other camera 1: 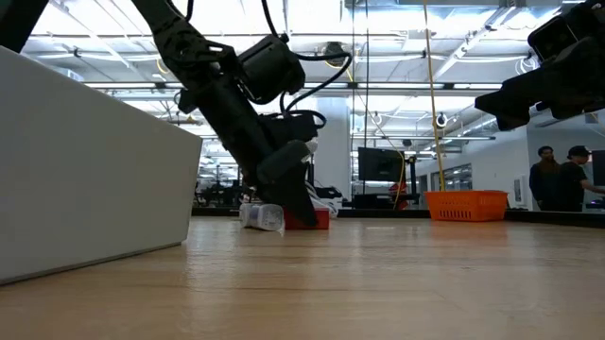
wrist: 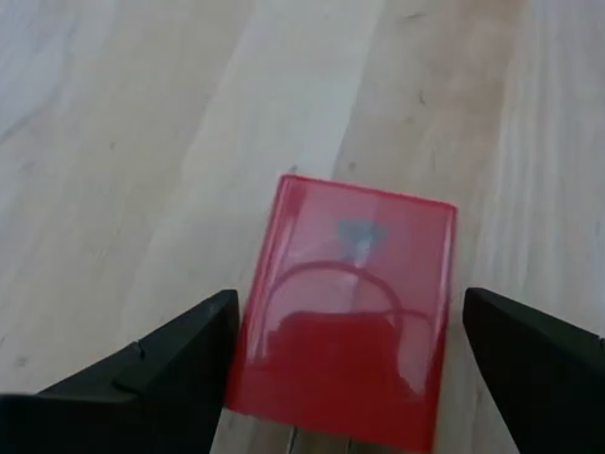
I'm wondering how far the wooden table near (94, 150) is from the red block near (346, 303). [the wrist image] About 9.8 cm.
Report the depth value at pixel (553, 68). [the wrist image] About 13.7 cm.
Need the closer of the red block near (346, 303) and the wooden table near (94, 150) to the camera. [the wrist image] The red block.
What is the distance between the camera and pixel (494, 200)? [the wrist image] About 12.2 cm.
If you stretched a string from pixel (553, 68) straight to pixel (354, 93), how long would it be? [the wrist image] About 6.9 cm.
